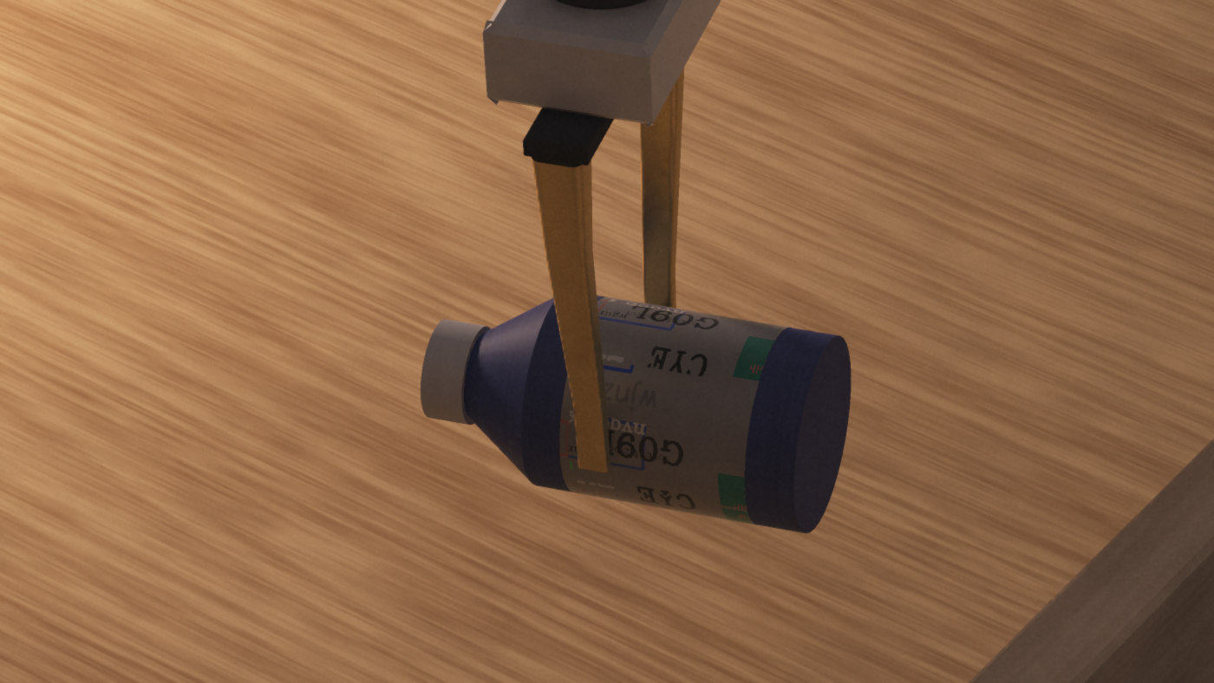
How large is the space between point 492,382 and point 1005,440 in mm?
573

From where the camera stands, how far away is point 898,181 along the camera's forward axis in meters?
2.219

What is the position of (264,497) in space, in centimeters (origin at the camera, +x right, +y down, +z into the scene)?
(-13.3, 6.1, 203.5)

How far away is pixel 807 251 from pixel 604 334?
0.654 metres

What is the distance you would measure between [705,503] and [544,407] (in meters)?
0.055

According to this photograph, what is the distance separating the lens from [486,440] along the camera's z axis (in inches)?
81.43

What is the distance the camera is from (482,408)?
5.071ft

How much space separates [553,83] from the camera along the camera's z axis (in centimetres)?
144.1

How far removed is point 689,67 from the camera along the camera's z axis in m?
2.283

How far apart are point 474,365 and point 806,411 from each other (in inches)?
4.14

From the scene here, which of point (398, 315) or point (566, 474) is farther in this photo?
point (398, 315)

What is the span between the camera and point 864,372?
6.929ft

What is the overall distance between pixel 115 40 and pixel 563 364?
0.797 meters

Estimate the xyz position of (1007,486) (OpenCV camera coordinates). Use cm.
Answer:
(15.7, 5.7, 205.6)

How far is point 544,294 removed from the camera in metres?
2.147

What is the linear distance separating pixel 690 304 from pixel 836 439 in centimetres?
59.7

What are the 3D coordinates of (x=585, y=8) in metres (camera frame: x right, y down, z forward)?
(-0.006, -0.092, 1.441)

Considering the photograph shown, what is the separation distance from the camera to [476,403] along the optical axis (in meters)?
1.548

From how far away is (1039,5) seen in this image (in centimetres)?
233.1

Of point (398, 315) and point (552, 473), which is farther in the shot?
point (398, 315)
